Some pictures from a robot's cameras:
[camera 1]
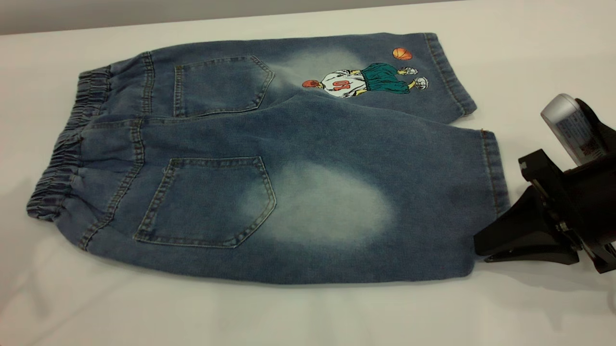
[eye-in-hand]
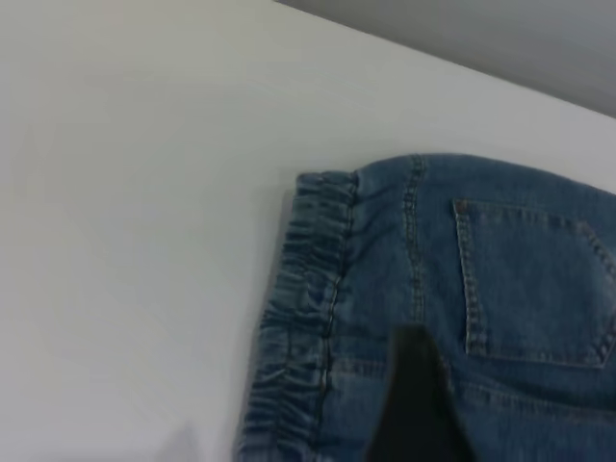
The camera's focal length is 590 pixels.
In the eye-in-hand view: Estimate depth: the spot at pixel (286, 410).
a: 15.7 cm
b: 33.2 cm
b
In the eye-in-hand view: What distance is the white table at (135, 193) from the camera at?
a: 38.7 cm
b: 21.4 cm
a
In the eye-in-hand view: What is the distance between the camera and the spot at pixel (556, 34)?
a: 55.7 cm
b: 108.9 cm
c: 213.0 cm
a
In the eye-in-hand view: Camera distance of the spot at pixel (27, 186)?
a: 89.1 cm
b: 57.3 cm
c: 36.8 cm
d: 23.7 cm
c
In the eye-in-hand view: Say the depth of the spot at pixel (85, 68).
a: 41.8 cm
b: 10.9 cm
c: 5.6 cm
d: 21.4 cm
a
